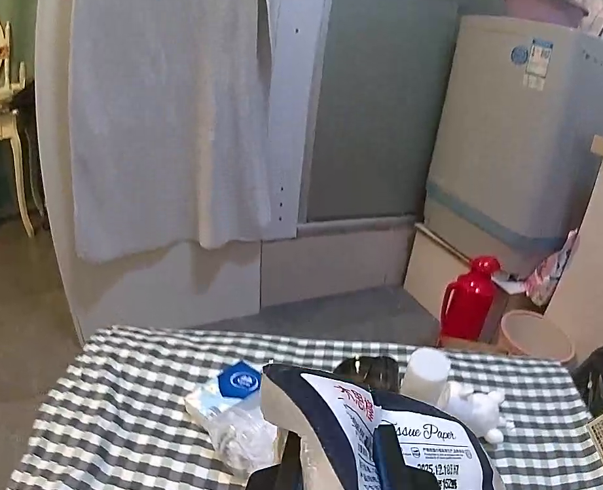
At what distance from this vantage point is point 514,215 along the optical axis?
1019 mm

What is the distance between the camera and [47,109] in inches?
31.43

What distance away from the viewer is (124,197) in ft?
3.131

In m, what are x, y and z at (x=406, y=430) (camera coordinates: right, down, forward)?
(0.036, 0.062, 0.123)

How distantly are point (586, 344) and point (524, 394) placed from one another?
780 millimetres

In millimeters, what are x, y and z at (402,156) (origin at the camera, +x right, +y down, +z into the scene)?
(335, -314, 1338)

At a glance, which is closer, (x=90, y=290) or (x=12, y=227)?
(x=90, y=290)

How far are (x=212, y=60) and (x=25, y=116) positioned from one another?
1.492 m

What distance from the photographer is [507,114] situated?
3.276 ft

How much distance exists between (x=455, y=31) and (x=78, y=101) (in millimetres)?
1143

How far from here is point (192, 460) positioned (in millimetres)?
284

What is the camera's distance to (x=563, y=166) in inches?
36.54

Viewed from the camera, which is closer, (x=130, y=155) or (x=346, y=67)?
(x=130, y=155)

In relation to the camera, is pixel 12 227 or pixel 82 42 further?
pixel 12 227

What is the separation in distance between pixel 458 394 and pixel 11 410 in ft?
3.892

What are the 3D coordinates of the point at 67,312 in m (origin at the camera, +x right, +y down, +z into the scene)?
(-0.867, 0.201, 1.300)

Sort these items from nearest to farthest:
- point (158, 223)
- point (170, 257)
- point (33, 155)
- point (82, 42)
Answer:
point (82, 42) < point (158, 223) < point (170, 257) < point (33, 155)

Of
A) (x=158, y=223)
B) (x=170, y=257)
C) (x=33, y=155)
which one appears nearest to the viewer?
(x=158, y=223)

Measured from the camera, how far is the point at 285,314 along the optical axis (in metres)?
1.353

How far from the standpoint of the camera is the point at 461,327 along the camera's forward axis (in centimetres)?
108.1

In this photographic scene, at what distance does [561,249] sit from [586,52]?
1.887 feet

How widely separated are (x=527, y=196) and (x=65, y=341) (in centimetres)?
147.7

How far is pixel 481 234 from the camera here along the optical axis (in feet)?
3.761
